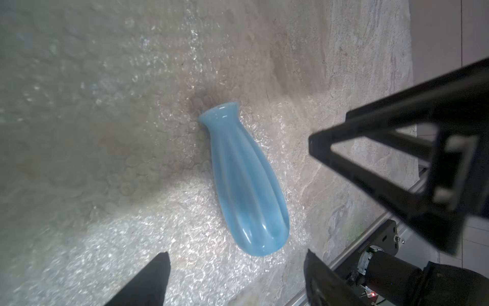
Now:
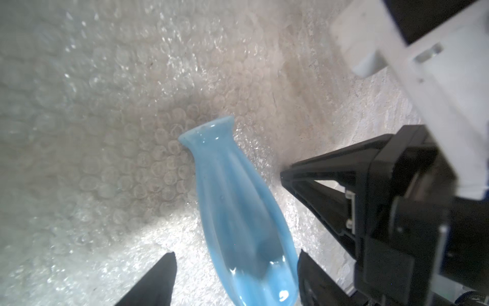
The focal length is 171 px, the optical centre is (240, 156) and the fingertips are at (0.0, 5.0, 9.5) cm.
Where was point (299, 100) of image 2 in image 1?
[286, 98]
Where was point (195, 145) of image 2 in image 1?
[211, 121]
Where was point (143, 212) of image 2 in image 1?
[169, 175]
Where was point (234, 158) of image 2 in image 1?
[240, 132]
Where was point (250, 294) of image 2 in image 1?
[252, 232]
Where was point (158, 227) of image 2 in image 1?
[180, 188]
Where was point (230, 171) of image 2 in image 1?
[238, 142]
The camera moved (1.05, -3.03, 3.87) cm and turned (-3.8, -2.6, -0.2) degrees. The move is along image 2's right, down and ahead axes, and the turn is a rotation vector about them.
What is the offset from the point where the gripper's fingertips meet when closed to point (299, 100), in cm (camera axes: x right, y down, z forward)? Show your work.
In image 1: (286, 98)
Lens distortion: small, but non-square pixels can throw off triangulation
Depth: about 15.8 cm
Right of the camera: about 5.5 cm
Down from the camera: about -4.8 cm
Offset = (right, down, depth) - fingertips = (5.5, -4.8, 15.8) - (0.0, 5.0, 9.5) = (5.5, -9.8, 6.3) cm
Between the fingers? no
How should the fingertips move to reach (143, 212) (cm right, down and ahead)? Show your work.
In image 1: (169, 175)
Lens distortion: small
Without the rotation = (169, 175) rotated by (3.8, 2.6, 0.2) degrees = (178, 163)
Disparity in y = 163 - 212 = -49 px
Pixels from centre = 163 - 156 = 7 px
Depth = (focal length * move down - pixels from centre * move ahead) / disparity = (171 * (-3.03) - 7 * 3.87) / (-49) = (-518.13 - 27.09) / (-49) = -545.22 / (-49) = 11.1 cm
Right of the camera: about -6.3 cm
Down from the camera: about 3.4 cm
Offset = (right, down, depth) - fingertips = (-6.3, 3.4, 11.1) - (0.0, 5.0, 9.5) = (-6.3, -1.6, 1.6) cm
Between the fingers? no
